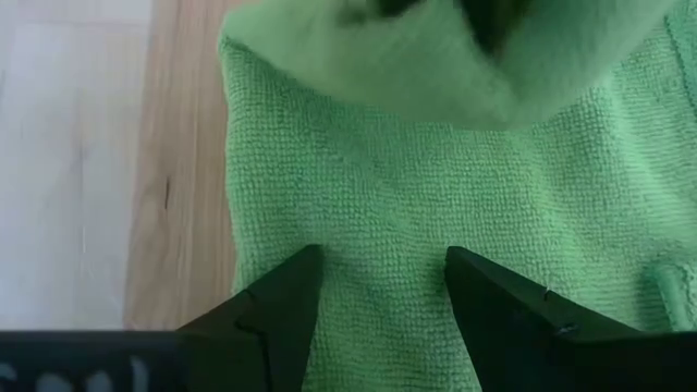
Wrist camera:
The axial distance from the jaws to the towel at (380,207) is 0.9 cm.
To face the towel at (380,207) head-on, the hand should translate 0.1 cm left and 1.3 cm up.
